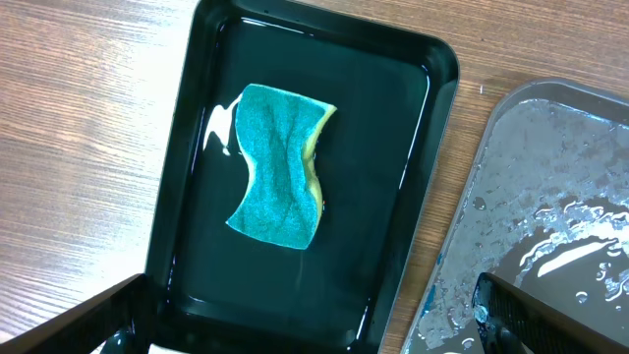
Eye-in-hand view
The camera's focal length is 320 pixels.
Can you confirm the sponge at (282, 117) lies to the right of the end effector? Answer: No
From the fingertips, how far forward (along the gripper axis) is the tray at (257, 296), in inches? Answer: Approx. 5.2 in.
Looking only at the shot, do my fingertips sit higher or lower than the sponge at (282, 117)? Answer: In the shot, the fingertips appear lower than the sponge at (282, 117).
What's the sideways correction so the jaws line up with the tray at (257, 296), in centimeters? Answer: Roughly 5.0 cm left for the tray at (257, 296).
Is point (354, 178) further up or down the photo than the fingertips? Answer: In the photo, point (354, 178) appears further up.
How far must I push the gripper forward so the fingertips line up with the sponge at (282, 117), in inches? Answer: Roughly 6.1 in ahead of the tips.
